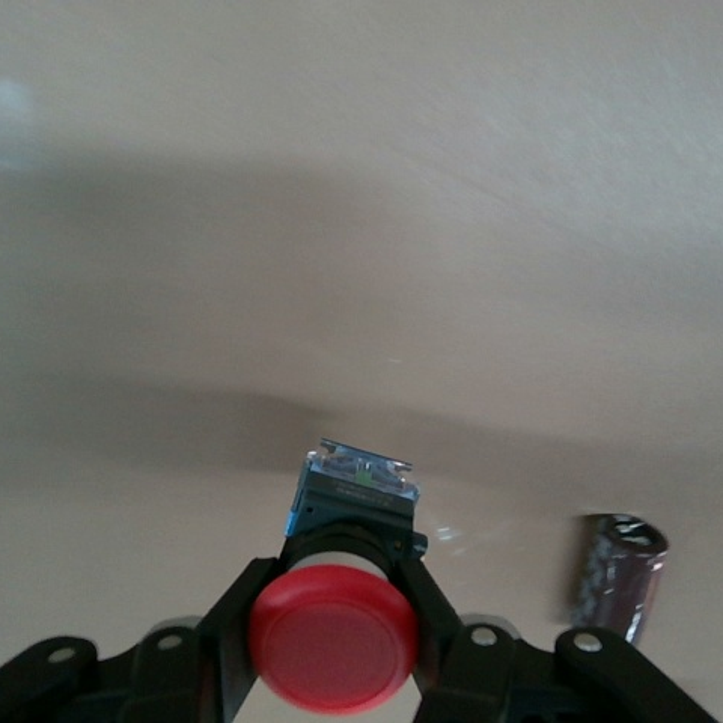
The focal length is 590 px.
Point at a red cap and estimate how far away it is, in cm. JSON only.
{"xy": [332, 625], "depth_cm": 12.1}
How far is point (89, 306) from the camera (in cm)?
23.1
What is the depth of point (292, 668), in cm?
12.4
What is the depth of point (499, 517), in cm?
26.5
